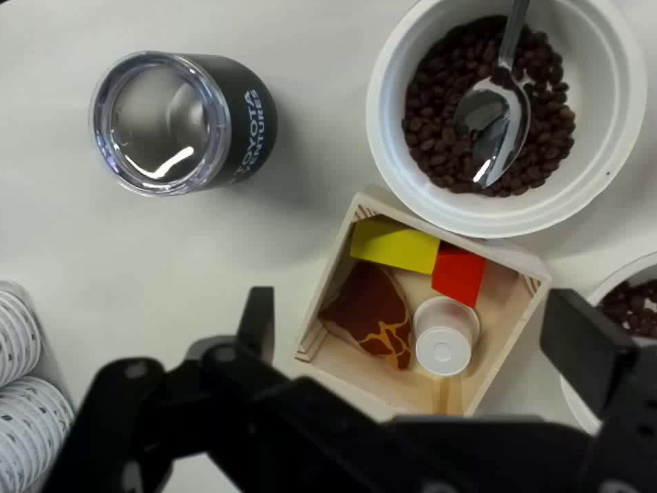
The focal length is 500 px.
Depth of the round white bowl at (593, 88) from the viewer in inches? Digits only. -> 12.5
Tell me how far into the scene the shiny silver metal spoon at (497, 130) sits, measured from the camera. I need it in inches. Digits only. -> 12.8
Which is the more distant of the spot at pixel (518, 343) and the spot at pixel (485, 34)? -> spot at pixel (518, 343)
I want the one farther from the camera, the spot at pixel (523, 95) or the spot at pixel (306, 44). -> spot at pixel (306, 44)
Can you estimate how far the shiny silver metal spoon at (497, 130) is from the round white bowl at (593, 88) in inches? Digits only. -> 2.4
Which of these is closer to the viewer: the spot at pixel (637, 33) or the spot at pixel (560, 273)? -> spot at pixel (637, 33)
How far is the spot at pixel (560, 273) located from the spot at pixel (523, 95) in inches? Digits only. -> 5.5
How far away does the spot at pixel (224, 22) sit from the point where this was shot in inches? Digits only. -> 14.8
